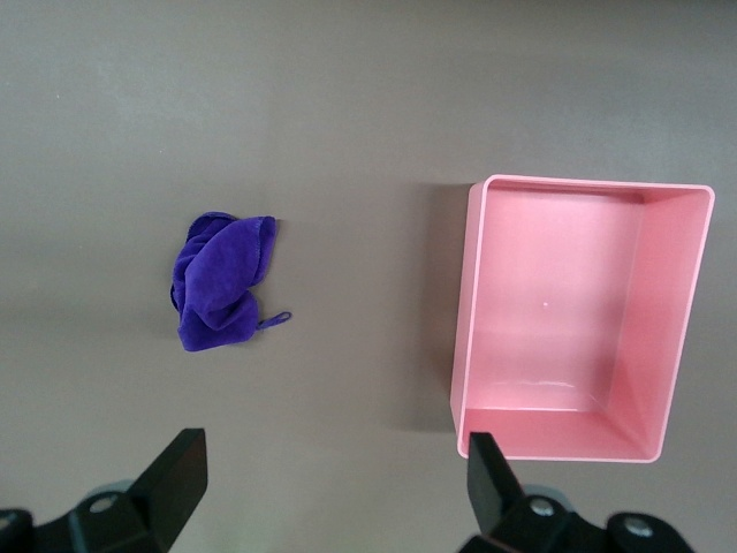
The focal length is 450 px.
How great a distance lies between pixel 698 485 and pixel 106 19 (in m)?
0.98

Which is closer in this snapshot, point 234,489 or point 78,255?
point 78,255

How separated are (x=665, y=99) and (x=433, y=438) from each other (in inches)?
20.36

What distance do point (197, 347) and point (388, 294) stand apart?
23.9cm

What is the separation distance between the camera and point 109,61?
20.05 inches

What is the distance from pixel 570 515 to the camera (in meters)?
0.10

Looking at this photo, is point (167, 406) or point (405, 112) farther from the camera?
point (167, 406)

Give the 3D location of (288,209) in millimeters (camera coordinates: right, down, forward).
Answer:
(-102, -85, 549)

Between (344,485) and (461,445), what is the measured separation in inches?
8.37

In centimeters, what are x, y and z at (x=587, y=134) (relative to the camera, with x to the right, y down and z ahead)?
(26.1, -17.4, 53.4)

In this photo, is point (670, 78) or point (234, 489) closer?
point (670, 78)

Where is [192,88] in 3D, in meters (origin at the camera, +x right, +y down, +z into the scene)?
(-0.208, -0.222, 0.517)

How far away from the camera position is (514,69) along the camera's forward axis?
20.38 inches

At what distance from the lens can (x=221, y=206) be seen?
1.794ft

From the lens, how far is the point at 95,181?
1.762 feet

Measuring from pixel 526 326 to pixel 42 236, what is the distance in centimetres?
62.5

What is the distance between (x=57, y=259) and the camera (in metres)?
0.56

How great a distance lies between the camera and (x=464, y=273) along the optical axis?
0.55m

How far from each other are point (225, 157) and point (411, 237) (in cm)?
24.6

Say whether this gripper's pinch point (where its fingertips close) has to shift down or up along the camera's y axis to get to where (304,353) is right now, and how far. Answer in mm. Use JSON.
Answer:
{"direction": "down", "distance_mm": 39}

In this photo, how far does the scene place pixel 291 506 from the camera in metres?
0.64

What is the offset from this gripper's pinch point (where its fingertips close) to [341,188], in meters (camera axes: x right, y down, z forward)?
(-0.026, -0.169, 0.380)

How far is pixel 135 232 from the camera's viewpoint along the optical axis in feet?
1.81

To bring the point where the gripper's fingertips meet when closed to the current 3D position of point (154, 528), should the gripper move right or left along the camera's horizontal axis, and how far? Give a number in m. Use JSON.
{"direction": "left", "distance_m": 0.045}

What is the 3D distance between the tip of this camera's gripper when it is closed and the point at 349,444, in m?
0.48
